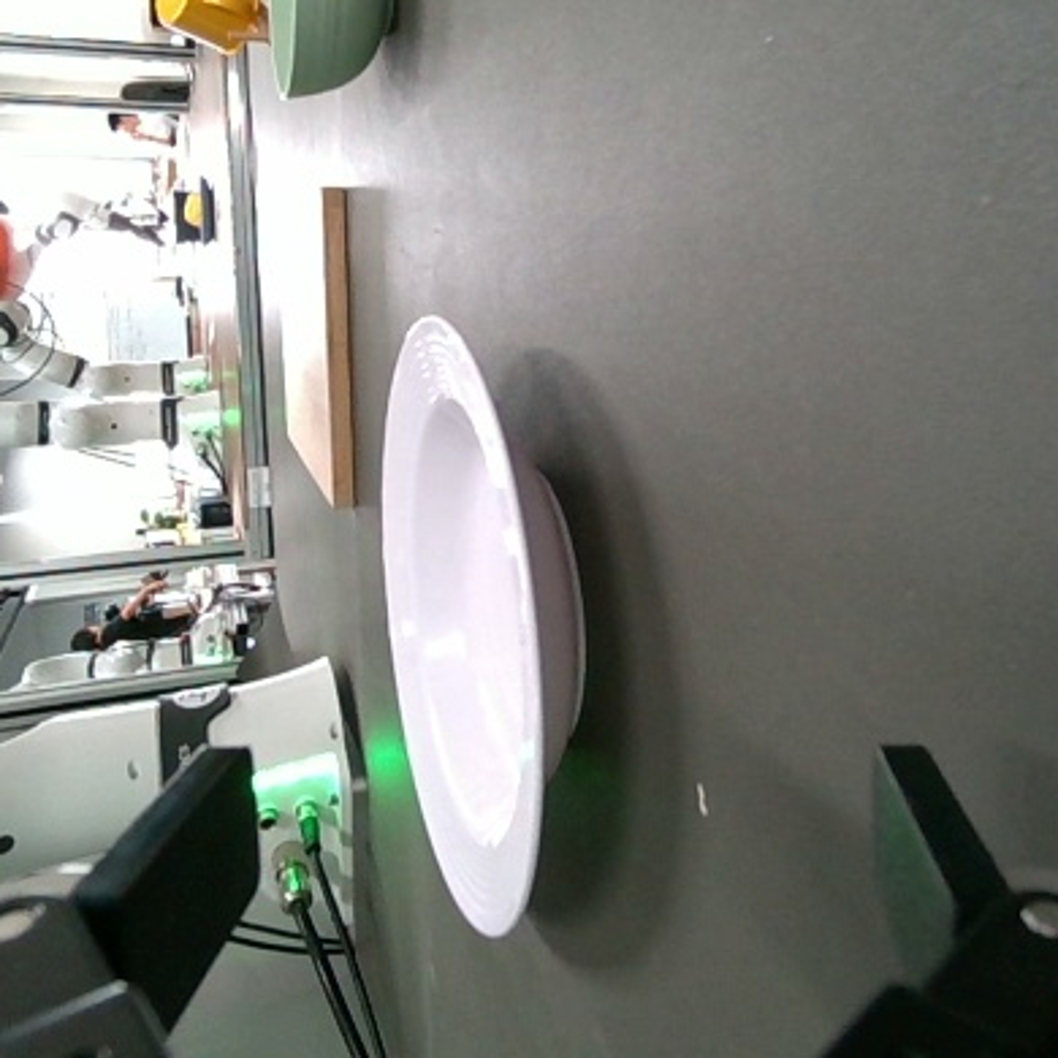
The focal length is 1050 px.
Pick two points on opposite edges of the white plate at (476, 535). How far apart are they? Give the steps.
Physical size ~ 18.1 cm
Edge pixels: (458, 337), (514, 923)
Size in the image = sqrt((514 - 458)**2 + (923 - 337)**2) = 589 px
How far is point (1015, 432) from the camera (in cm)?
16.6
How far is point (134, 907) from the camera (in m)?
0.115
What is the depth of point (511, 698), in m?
0.388
